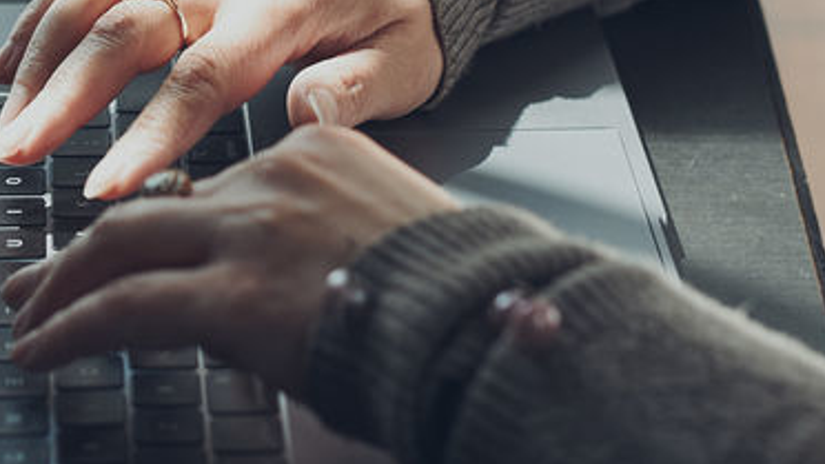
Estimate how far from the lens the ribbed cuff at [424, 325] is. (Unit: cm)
About 73.6cm

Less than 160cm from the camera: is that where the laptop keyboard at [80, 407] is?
Yes

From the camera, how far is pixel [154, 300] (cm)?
About 77.2cm

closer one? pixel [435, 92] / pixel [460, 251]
Pixel [460, 251]

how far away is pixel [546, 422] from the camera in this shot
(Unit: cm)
About 71.2cm

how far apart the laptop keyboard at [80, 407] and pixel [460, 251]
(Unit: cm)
About 10.0cm

